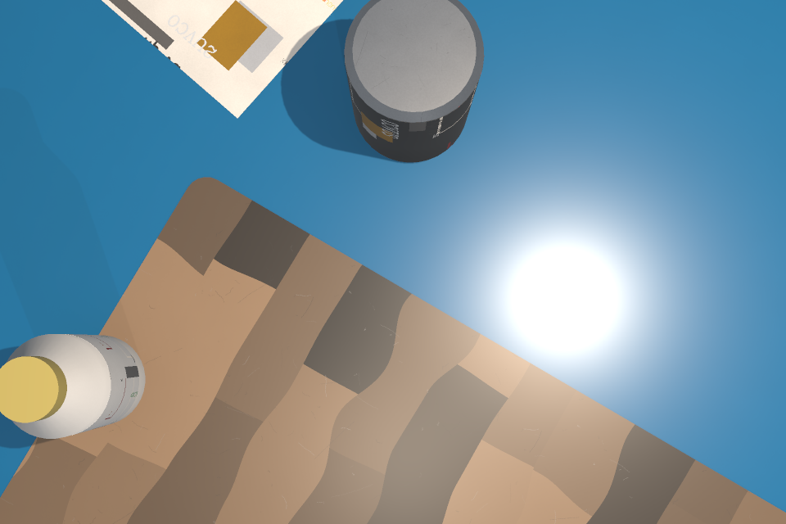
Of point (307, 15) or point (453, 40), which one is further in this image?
point (307, 15)

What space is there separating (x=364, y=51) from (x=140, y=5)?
19.1 cm

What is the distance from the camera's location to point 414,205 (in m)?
0.627

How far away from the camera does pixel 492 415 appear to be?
0.617 meters

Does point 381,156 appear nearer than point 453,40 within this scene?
No

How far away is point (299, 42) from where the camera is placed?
634mm

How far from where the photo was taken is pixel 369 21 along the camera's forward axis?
0.511 meters

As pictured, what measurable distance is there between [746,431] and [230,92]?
353 mm

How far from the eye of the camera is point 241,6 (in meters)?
0.636

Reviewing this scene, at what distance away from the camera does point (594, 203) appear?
0.627 meters

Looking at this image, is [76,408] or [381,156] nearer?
[76,408]

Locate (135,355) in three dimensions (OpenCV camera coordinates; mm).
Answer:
(-145, 53, 613)

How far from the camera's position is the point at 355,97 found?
1.740 ft

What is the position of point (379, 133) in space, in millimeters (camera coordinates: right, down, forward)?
(-7, -66, 563)

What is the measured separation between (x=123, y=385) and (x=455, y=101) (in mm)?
228

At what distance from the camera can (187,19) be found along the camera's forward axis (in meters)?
0.635

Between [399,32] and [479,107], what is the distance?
0.131 m
